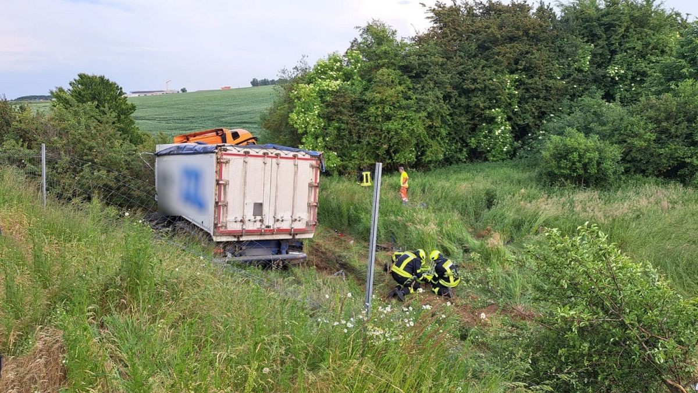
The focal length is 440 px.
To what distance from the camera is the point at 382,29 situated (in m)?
19.9

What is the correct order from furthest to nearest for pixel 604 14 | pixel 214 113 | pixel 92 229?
1. pixel 214 113
2. pixel 604 14
3. pixel 92 229

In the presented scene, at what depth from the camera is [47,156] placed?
9.57 m

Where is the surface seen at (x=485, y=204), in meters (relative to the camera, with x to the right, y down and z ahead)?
(3.95, 0.24, 12.66)

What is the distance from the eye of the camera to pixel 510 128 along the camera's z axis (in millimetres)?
19984

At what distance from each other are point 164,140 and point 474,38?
14817mm

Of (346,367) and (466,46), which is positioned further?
(466,46)

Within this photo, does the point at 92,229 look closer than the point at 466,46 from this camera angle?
Yes

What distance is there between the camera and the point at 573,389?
3.36 metres

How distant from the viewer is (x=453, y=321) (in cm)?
422

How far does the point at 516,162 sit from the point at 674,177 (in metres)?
6.06

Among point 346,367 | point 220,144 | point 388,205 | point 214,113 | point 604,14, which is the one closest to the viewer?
point 346,367

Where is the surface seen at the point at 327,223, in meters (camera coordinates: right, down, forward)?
(-0.65, 0.84, 13.38)

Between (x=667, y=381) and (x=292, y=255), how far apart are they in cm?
701

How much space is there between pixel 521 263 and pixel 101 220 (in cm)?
549

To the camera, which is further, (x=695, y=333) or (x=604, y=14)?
(x=604, y=14)

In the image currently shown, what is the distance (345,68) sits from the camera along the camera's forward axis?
19359 mm

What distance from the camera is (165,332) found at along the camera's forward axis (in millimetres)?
3020

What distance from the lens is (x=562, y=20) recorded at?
21016mm

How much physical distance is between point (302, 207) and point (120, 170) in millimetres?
4939

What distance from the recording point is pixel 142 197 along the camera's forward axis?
36.7 feet

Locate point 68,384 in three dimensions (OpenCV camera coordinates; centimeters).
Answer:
(-163, 109, 254)

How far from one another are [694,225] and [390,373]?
28.5 feet
